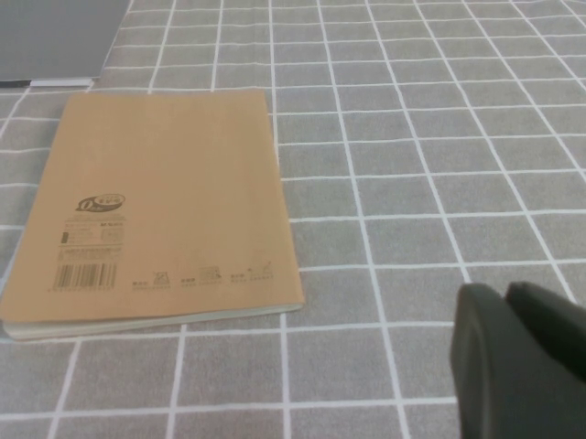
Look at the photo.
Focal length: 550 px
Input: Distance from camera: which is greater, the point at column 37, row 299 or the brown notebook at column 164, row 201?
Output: The brown notebook at column 164, row 201
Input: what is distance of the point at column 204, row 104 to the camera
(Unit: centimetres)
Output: 42.5 centimetres
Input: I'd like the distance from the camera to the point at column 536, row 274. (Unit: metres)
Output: 0.297 metres
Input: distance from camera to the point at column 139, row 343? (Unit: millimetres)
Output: 275 millimetres
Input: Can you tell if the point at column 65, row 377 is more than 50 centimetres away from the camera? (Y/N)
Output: N
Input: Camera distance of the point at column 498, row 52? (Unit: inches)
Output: 19.3 inches
